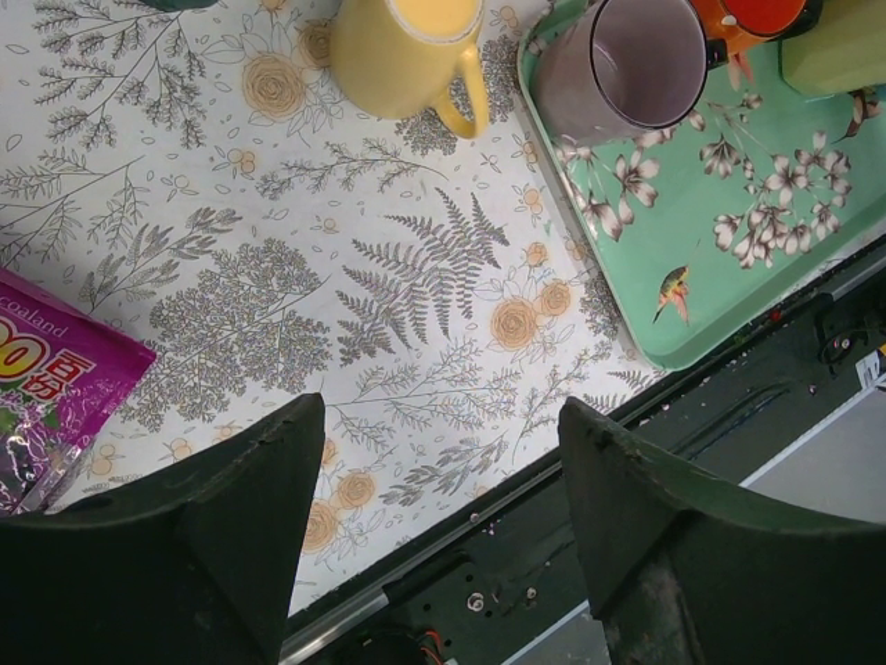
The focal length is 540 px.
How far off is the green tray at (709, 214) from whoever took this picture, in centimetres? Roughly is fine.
47 cm
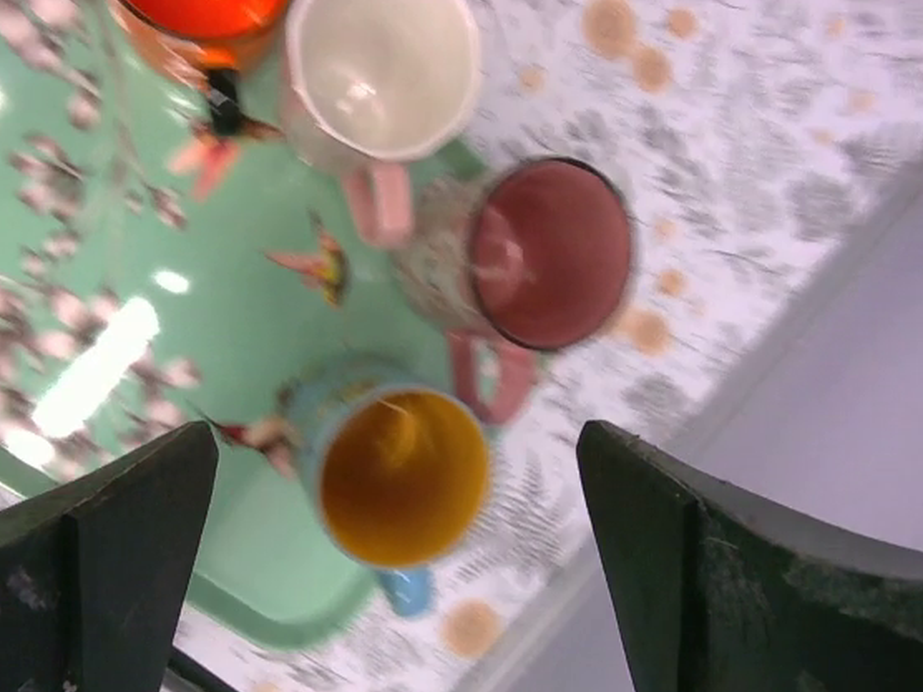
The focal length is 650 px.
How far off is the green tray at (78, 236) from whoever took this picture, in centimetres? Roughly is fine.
34 cm
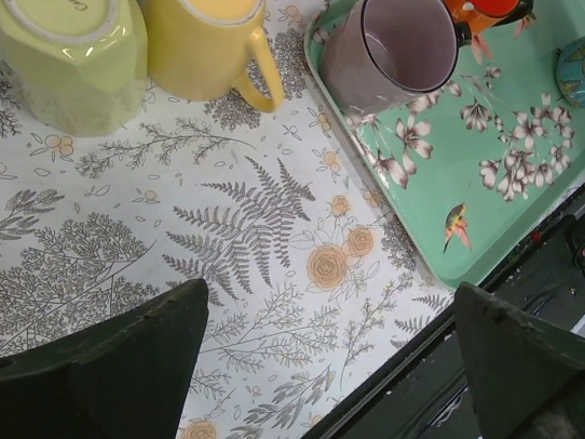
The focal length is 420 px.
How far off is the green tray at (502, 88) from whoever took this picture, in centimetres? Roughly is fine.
48 cm
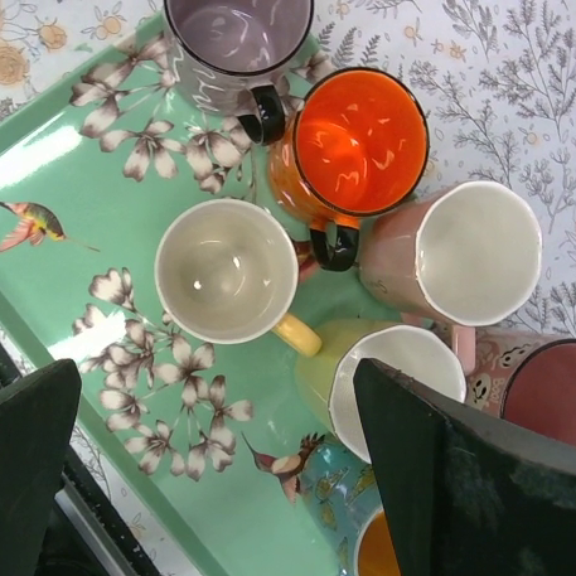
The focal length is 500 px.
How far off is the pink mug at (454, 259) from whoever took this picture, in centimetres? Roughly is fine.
33 cm
